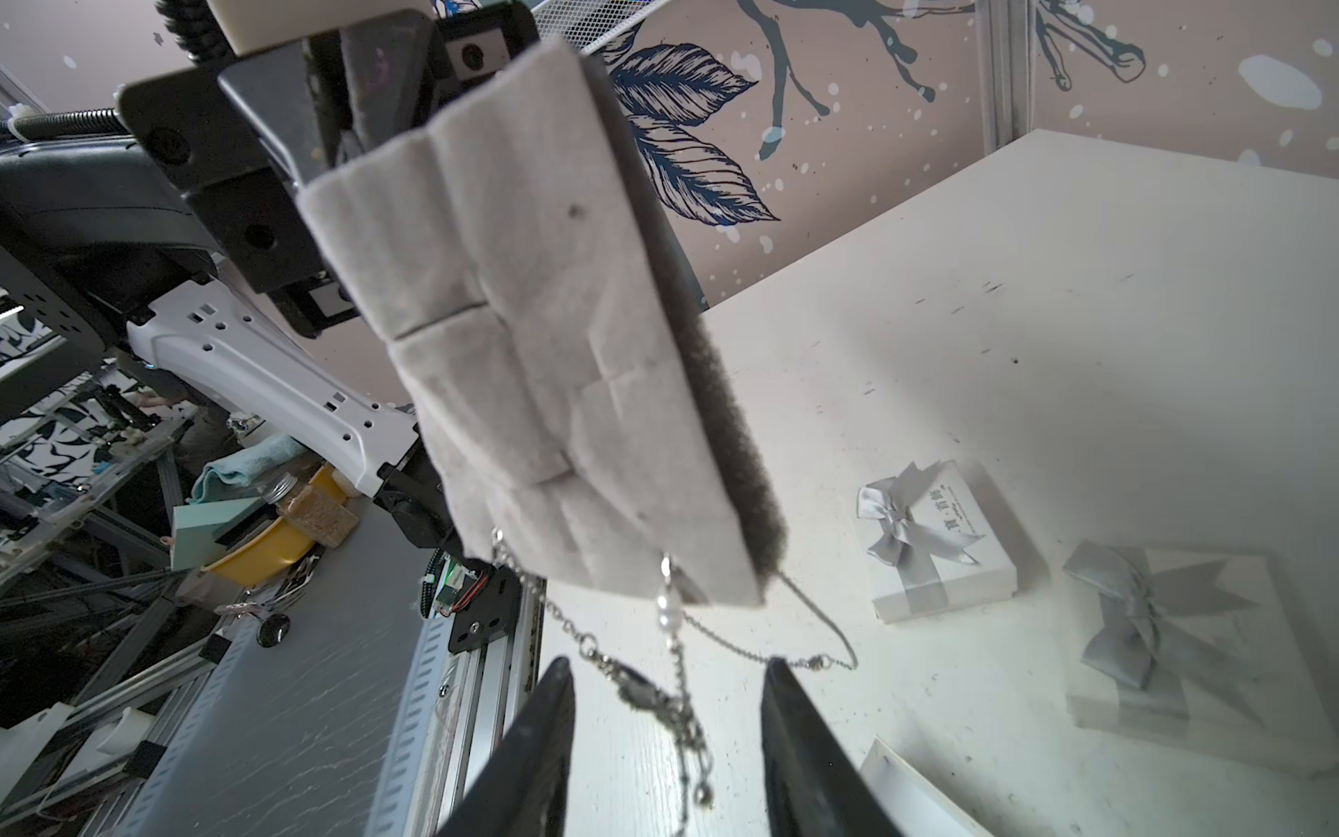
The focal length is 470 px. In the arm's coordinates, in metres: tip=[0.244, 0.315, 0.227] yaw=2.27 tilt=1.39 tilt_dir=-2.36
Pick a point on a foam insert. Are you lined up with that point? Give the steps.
Foam insert: pixel (542, 326)
Where the gripper would land, going straight down: (668, 681)
Offset right in the picture ~ 0.013 m, ignoring height (the point only appears left of the landing spot because of the viewpoint)
Offset up in the picture ~ 0.010 m
Picture right, in the arm's axes = (cos(yaw), sin(yaw)) = (cos(2.27), sin(2.27)) = (-0.644, 0.765)
Picture up, in the arm's axes = (-sin(yaw), cos(yaw)) = (-0.765, -0.644)
Move = offset right * picture right + offset up * picture up = 0.013 * (-0.644, 0.765) + 0.010 * (-0.765, -0.644) = (-0.016, 0.004) m
Goal = tip + move = (0.244, 0.315) + (-0.016, 0.004) = (0.228, 0.319) m
Length of the move = sqrt((-0.016)**2 + 0.004**2) = 0.016 m
Lined up (within 0.02 m)? 0.016 < 0.02, so yes
